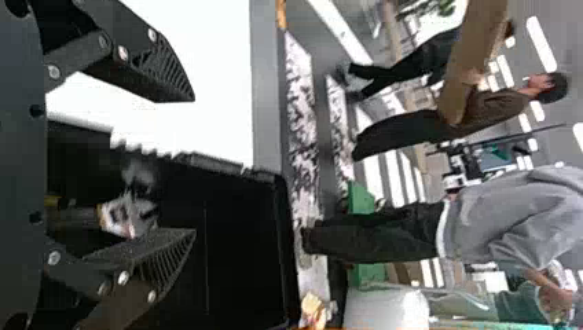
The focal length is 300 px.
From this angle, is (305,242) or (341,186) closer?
(305,242)

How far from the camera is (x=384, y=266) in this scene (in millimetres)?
2688

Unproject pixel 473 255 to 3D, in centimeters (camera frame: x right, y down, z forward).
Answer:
(76.0, 39.2, 126.9)

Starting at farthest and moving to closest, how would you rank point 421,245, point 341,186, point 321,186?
point 341,186, point 321,186, point 421,245

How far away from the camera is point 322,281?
6.752ft

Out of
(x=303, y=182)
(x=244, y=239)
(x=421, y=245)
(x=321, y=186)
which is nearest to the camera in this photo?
(x=244, y=239)

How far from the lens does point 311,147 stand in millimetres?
2431

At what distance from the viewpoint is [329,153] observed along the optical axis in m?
2.701

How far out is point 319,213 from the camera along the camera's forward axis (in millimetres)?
2284

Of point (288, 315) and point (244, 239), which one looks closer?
point (288, 315)

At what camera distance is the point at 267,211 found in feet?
1.247

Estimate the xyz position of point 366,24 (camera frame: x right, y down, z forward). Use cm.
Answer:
(126.1, -251.2, 534.2)

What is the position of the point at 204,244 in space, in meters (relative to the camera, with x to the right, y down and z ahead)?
(-0.131, 0.115, 0.425)

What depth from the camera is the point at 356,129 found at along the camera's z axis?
347.6 cm

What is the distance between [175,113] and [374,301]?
2.036m

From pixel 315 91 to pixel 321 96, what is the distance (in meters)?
0.096

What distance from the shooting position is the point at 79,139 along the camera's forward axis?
0.201m

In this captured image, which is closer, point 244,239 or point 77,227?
point 77,227

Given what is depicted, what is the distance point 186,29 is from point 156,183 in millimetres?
322

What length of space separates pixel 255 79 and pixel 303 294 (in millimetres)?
1418

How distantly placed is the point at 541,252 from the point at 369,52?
173.45 inches

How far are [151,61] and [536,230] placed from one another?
1.394 metres

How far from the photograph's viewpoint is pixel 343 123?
3184mm
